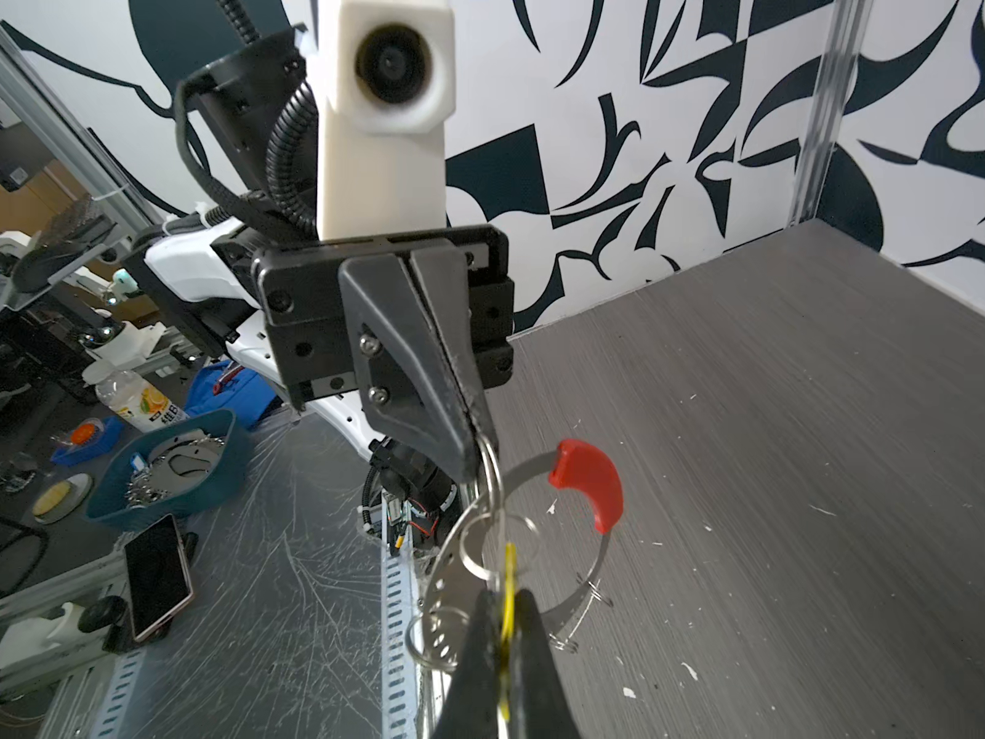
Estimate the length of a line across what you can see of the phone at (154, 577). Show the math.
Actual span ≈ 8.8 cm
Edge pixels: (128, 583), (188, 570)
Span in the image = √((188 − 128)² + (583 − 570)²) = 61 px
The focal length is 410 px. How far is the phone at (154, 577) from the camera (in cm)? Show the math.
Distance from the camera = focal length × actual span / span in the image = 410 × 8.8 / 61 = 59.1 cm
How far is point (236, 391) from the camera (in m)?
0.80
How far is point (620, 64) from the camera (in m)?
0.58
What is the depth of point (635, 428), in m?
0.56
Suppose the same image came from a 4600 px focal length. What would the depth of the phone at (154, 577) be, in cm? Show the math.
Distance from the camera = focal length × actual span / span in the image = 4600 × 8.8 / 61 = 663.6 cm
